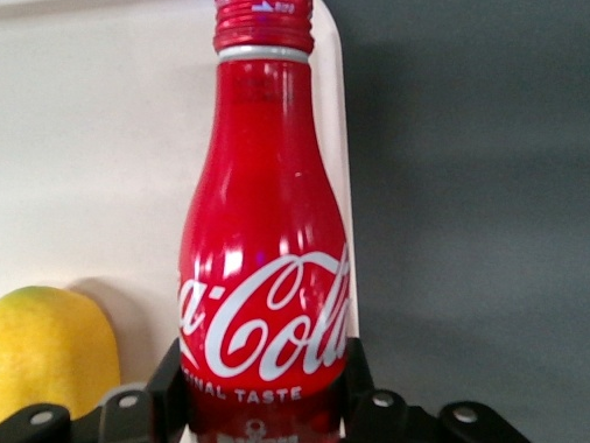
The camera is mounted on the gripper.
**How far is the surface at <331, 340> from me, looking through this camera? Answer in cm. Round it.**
Looks like 12 cm.

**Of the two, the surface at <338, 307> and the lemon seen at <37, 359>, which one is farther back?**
The more distant is the lemon seen at <37, 359>.

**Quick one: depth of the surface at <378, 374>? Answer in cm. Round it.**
Close to 20 cm.

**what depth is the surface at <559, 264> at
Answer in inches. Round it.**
Somewhere near 7 in.

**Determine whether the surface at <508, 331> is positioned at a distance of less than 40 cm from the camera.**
Yes

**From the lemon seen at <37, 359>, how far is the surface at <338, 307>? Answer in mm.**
approx 117 mm

